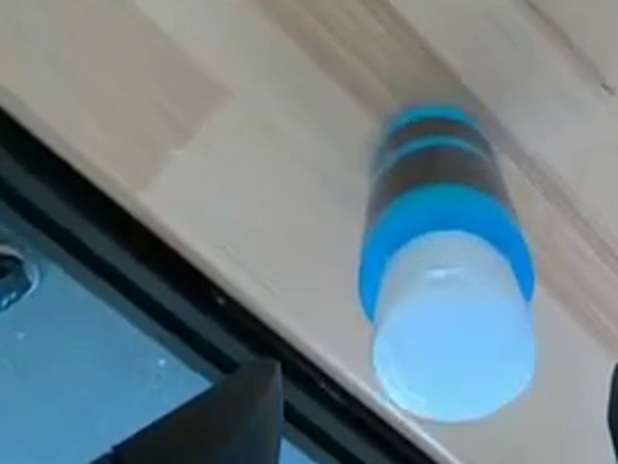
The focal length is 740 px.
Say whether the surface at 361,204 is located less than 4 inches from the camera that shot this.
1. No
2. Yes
1

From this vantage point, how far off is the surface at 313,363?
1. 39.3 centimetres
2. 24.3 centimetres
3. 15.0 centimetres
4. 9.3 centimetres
2

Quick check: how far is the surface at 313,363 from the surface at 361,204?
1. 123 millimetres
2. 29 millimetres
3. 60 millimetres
3

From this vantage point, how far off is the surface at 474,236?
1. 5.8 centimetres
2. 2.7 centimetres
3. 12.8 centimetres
3

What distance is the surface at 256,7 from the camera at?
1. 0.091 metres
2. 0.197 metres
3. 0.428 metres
2

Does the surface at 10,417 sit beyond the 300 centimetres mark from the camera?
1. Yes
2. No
2

